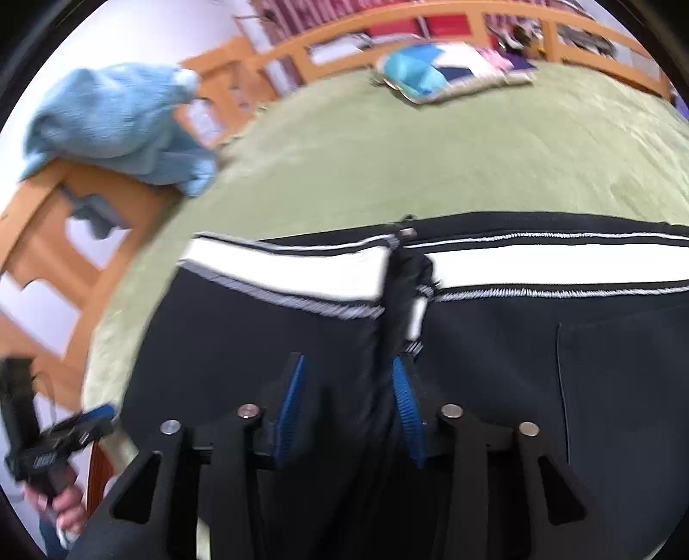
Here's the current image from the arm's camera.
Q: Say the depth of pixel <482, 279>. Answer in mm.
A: 161 mm.
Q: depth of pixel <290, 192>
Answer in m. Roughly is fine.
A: 0.35 m.
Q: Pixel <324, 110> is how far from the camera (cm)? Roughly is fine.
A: 57 cm.
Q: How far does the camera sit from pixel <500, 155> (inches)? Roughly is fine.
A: 10 in.
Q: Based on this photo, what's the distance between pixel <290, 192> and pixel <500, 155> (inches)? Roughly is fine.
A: 11 in.
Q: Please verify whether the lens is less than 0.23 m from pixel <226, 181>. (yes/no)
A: No.
